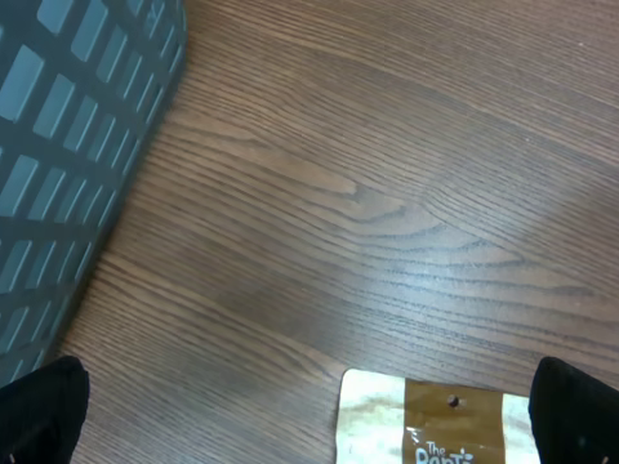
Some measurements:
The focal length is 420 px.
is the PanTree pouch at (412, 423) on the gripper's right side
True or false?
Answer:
true
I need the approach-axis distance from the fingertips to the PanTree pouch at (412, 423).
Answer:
12.4 centimeters
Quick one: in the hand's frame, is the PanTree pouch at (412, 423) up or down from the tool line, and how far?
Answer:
16.6 centimeters down
